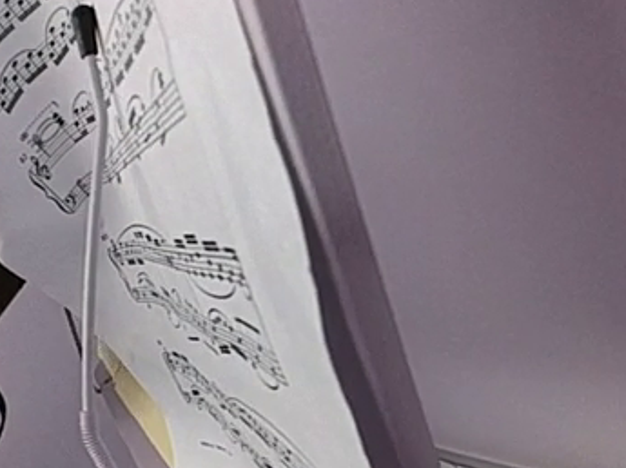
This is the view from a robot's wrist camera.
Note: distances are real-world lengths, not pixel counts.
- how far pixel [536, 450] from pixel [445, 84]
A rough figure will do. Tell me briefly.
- Straight-line distance, pixel [536, 450] to pixel [445, 84]: 50 cm.
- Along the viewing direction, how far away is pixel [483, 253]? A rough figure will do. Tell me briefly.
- The z-distance from the camera to pixel [483, 253] is 69 cm.
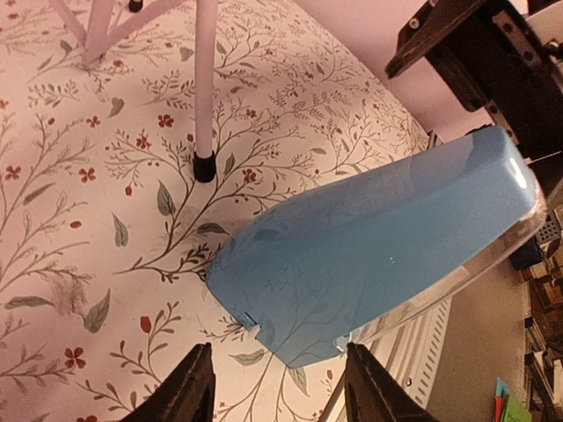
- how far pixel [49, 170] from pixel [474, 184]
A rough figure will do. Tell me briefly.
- Straight-line distance, pixel [49, 170] to pixel [474, 184]: 26 cm.
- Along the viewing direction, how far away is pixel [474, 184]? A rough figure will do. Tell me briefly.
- The z-distance from the camera to pixel [474, 184] is 10 cm.
